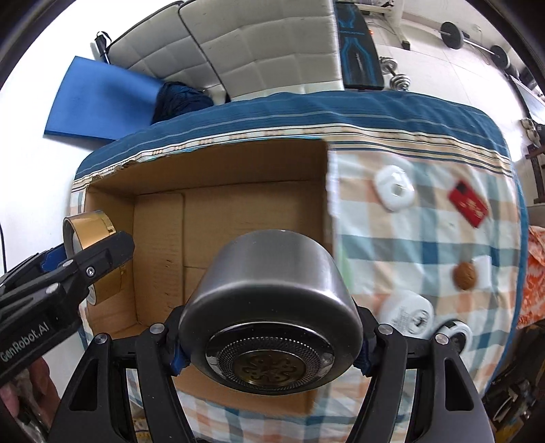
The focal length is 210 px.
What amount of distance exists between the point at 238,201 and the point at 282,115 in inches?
5.33

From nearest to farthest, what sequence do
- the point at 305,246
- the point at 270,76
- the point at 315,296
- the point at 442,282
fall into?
the point at 315,296
the point at 305,246
the point at 442,282
the point at 270,76

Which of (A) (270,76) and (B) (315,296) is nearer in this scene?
(B) (315,296)

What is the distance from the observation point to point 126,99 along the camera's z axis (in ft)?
1.66

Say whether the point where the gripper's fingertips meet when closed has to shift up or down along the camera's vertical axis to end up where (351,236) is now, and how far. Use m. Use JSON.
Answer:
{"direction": "up", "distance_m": 0.030}

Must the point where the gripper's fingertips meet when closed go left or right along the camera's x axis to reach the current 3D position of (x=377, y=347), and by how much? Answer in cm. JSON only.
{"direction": "right", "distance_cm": 4.1}

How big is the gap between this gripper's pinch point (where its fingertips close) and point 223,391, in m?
0.15

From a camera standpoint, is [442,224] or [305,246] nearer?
[305,246]

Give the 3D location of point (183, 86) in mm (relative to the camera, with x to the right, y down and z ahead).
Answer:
(-336, -562, 620)

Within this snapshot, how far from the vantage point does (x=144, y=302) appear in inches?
12.15

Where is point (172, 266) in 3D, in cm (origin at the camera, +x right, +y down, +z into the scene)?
(-14.9, 5.4, 29.5)

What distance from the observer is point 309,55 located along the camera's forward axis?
451mm

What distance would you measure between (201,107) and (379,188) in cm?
68.5

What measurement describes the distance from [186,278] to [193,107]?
2.090 ft

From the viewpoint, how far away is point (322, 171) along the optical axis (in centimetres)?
21.7

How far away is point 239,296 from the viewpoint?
62mm

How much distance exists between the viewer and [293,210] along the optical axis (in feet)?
0.84

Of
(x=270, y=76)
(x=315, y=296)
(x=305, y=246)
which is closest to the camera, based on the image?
(x=315, y=296)

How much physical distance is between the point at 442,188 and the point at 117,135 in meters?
0.87

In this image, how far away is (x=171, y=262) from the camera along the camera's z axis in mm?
295

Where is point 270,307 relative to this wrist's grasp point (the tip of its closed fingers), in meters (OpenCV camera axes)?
(-0.001, -0.013, -0.067)

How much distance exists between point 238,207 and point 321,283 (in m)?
0.22

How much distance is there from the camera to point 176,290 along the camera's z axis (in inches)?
11.48

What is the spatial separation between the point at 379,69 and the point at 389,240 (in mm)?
1166

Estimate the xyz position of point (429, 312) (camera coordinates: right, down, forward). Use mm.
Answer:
(191, 98, 183)

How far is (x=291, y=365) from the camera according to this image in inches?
2.64
